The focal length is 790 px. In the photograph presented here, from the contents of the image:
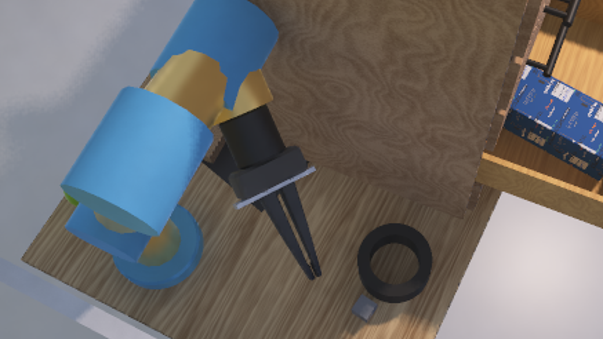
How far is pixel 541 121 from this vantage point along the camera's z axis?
41.49 inches

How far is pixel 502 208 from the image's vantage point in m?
2.169

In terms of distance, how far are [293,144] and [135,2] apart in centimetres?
146.5

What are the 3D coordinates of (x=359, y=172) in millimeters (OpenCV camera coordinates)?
(91, 6, 1236)

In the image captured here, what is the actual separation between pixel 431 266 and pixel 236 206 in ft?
1.278

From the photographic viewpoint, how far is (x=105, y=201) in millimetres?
735

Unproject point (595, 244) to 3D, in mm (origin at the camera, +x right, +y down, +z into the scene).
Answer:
(809, 210, 2105)

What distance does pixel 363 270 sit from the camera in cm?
116.6

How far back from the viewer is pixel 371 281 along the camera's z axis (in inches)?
45.64

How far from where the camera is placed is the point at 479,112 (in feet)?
2.867

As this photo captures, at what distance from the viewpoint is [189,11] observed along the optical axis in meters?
0.879

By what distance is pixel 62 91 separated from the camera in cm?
244.0

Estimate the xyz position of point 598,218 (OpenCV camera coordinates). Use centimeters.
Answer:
(40.4, 6.8, 104.0)

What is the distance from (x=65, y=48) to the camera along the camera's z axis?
249.4cm
